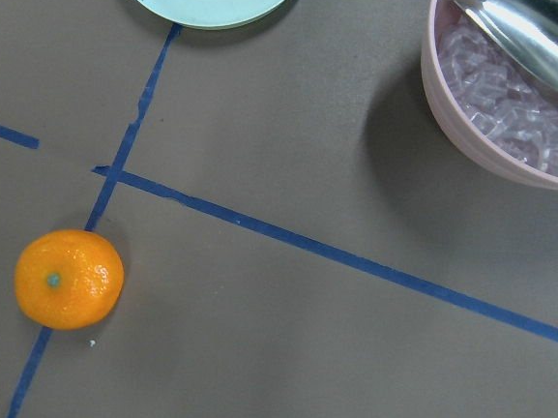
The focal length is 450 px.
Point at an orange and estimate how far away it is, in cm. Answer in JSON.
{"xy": [69, 273], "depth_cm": 30.9}
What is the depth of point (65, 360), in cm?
35.4
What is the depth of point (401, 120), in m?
0.371
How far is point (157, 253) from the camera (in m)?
0.363
